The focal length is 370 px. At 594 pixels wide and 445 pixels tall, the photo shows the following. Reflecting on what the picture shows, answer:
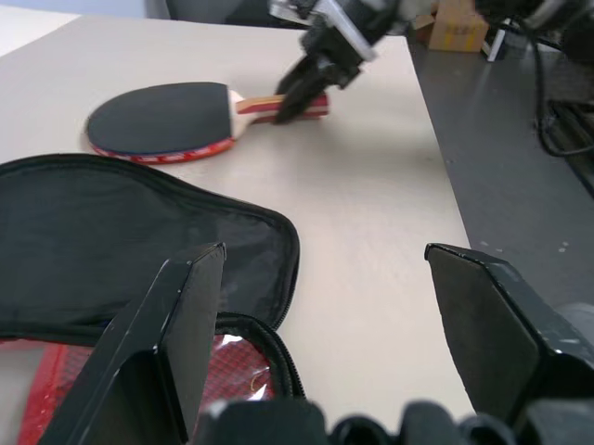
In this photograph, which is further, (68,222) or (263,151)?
(263,151)

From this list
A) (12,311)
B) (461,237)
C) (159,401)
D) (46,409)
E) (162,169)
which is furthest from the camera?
(162,169)

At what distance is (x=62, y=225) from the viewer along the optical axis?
272 millimetres

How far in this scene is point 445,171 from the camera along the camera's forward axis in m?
0.335

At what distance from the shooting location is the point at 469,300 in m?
0.081

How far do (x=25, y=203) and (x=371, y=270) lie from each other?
10.82 inches

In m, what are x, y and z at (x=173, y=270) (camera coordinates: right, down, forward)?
(-0.026, 0.010, 0.076)

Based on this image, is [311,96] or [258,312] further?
[311,96]

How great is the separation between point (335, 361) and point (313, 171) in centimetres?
17.9

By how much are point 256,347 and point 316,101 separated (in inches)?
10.72

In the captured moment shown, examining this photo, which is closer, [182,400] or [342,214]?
[182,400]

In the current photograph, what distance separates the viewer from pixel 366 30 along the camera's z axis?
31.7cm

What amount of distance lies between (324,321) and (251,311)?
1.74 inches

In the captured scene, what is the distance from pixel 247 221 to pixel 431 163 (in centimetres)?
18.5

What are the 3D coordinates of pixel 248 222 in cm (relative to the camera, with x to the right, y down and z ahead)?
(-3.7, -0.1, 27.8)

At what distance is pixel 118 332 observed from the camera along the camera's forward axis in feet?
0.203

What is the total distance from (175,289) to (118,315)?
0.036 ft

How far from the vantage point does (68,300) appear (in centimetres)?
22.4

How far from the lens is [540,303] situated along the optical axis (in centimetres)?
6.7

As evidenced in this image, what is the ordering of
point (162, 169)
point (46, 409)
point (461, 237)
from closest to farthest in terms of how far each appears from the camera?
point (46, 409) → point (461, 237) → point (162, 169)

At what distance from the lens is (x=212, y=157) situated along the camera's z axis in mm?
348

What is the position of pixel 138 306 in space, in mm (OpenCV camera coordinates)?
(-29, 15, 67)

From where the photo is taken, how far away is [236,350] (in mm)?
190
